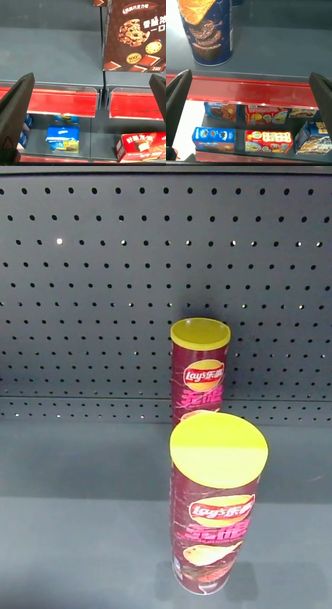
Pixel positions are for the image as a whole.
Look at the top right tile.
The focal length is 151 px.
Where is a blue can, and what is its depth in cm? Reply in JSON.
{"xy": [208, 30], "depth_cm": 18.4}
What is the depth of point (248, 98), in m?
0.220
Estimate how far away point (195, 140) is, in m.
0.469
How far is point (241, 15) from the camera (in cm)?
32.4
